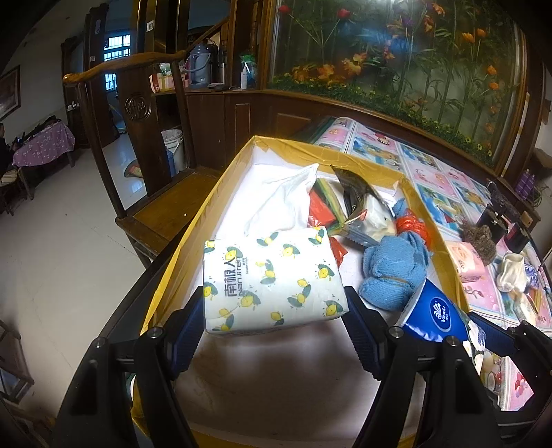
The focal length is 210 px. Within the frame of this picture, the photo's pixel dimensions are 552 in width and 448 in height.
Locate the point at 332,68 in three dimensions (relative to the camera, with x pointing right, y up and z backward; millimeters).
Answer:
(358, 1027, -997)

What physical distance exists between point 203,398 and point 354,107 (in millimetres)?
1404

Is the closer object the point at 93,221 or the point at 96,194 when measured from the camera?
the point at 93,221

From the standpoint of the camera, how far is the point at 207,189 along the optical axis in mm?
730

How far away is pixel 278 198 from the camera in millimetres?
179

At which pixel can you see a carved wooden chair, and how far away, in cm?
[145,144], 55.9 cm

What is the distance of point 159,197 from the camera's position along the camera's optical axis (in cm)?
67.8

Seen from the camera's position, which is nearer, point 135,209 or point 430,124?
point 135,209

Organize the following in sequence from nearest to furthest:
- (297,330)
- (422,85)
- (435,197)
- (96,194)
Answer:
(297,330), (435,197), (422,85), (96,194)

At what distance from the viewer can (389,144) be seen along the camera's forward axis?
1.725 feet

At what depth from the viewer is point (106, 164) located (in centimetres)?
45.7

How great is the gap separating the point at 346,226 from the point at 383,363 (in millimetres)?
133

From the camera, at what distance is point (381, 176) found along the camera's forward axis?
28.0cm

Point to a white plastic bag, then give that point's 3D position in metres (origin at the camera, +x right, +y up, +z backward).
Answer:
[283, 203], at (0.007, 0.024, -0.177)

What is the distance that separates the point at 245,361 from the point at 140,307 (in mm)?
103

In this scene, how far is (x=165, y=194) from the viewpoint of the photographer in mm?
696

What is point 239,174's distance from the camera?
0.238 meters

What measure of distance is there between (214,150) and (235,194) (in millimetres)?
1421

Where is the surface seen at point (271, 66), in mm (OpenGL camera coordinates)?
(-29, 1134, -1128)
